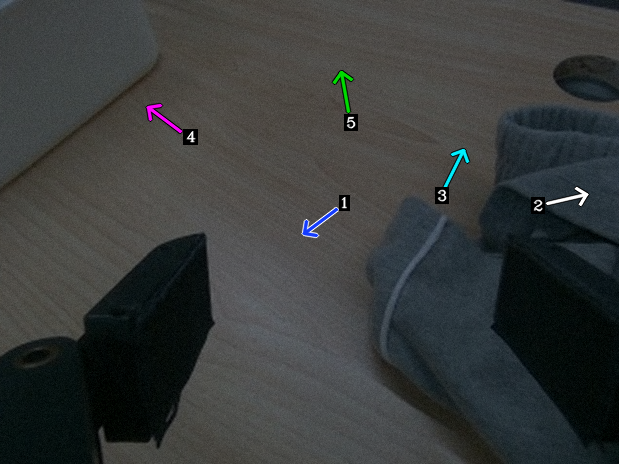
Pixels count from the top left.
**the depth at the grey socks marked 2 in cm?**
15.3

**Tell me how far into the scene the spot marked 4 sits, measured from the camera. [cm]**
32.3

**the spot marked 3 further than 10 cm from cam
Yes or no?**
Yes.

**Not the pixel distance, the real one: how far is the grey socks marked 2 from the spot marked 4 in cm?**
29.4

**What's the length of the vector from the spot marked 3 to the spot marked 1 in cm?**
11.1

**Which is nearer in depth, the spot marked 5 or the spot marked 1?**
spot marked 1

